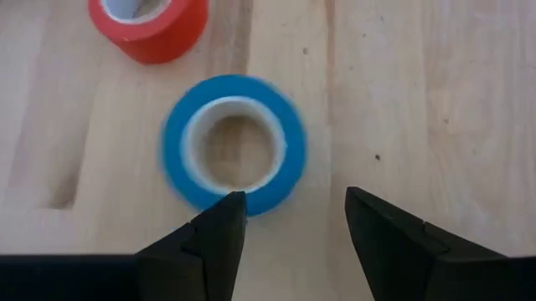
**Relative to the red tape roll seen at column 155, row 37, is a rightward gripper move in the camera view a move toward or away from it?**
Away from.

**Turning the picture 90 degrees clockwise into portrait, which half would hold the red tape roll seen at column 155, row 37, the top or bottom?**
Top.

